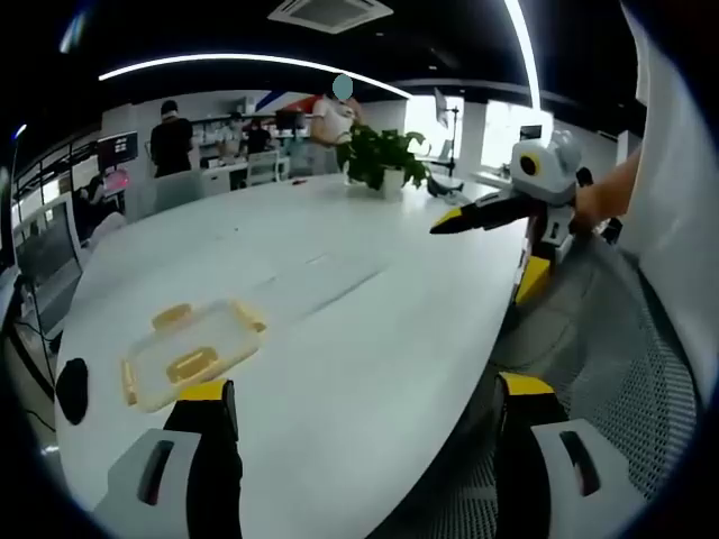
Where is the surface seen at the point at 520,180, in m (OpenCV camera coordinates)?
(0.178, -0.105, 0.217)

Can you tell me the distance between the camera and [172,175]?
784mm

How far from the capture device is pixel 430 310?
0.32 meters

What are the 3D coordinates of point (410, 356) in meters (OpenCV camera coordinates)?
(0.049, 0.093, 0.245)

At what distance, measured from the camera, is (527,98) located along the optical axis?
3.18m

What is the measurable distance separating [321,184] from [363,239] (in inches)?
28.11

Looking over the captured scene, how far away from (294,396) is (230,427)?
0.14 metres

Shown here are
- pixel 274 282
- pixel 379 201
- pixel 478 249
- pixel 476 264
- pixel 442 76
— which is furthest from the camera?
pixel 442 76

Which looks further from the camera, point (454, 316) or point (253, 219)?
point (253, 219)

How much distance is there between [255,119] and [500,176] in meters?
5.16

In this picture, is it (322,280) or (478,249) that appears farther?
(478,249)

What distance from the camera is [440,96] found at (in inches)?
69.82

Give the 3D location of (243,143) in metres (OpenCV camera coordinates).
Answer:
(-2.092, -2.191, 3.263)

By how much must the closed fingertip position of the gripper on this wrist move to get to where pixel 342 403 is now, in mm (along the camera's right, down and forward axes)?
(-19, 69, 66)

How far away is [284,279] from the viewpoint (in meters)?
0.36

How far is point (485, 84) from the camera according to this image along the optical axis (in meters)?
3.39

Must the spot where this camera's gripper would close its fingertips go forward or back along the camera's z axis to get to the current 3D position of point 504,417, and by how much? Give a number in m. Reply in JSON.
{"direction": "back", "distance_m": 0.058}

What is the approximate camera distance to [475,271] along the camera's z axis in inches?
16.66

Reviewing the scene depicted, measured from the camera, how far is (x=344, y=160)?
0.81 meters

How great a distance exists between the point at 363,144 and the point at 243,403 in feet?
2.73

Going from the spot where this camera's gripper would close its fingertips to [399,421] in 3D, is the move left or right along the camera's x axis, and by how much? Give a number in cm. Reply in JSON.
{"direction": "right", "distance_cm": 3.2}

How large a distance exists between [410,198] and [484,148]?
15.691 ft

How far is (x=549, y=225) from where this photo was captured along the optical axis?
0.19 meters

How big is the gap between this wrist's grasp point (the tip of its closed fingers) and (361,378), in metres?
0.11

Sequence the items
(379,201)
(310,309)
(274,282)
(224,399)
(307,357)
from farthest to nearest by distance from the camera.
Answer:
(379,201) > (274,282) > (310,309) > (307,357) > (224,399)

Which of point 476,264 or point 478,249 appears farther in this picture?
point 478,249

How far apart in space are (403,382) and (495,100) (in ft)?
19.49
